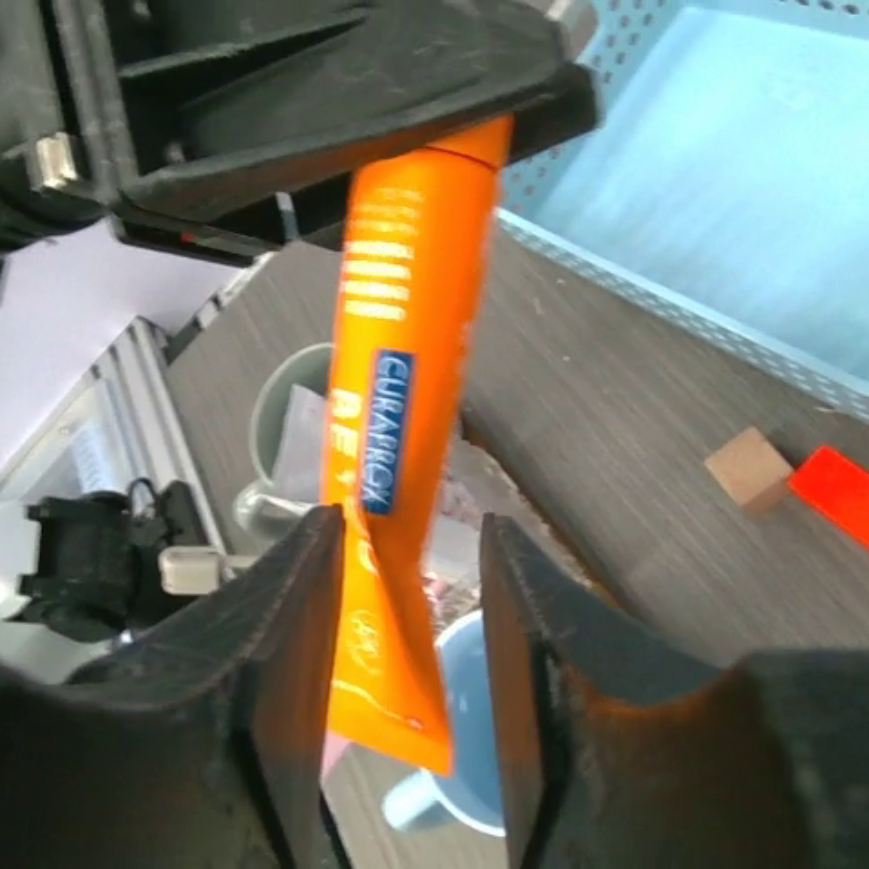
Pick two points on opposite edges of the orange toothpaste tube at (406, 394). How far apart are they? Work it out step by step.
Actual size ≈ 12.2 cm
Opposite edges: (373, 749), (430, 147)
Size in pixels = sqrt((430 - 373)^2 + (749 - 147)^2) = 605 px
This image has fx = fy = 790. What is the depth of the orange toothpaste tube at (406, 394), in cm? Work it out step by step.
Depth = focal length * actual size / size in pixels = 790 * 12.2 / 605 = 15.9 cm
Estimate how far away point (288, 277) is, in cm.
66.9
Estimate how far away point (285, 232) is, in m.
0.198
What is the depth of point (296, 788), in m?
0.113
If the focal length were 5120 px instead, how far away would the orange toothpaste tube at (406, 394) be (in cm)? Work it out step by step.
Depth = focal length * actual size / size in pixels = 5120 * 12.2 / 605 = 103.2 cm
